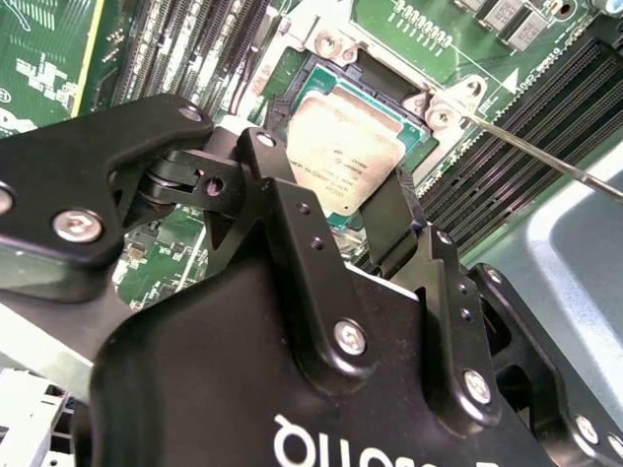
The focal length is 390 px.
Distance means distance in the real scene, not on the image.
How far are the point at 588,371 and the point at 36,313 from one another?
0.503 ft

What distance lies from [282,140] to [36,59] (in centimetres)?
8.5

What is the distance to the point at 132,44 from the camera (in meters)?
0.12

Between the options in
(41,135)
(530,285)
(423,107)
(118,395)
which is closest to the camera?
(118,395)

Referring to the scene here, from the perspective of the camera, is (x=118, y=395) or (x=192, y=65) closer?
(x=118, y=395)

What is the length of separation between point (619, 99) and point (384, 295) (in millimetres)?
114

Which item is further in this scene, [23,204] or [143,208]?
[143,208]

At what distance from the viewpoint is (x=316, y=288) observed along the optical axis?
73mm

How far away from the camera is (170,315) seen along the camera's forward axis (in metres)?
0.06

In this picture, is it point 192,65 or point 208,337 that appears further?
point 192,65

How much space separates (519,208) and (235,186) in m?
0.12

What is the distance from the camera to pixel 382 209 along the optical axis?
0.15 m

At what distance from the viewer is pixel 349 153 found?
0.463ft

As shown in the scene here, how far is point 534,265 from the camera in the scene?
6.31 inches

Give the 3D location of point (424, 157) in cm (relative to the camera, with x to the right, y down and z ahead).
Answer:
(4.3, -2.9, 15.0)

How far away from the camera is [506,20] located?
11.4 cm

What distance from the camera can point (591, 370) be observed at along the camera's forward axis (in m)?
0.13

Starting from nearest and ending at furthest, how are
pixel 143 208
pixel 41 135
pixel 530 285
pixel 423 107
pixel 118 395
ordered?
1. pixel 118 395
2. pixel 41 135
3. pixel 143 208
4. pixel 423 107
5. pixel 530 285

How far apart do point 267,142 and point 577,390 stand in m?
0.10

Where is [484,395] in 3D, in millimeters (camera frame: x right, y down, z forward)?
(33, 31, 75)

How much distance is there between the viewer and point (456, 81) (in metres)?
0.13

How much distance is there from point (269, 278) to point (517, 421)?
0.06m

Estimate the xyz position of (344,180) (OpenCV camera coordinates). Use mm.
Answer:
(13, -20, 149)
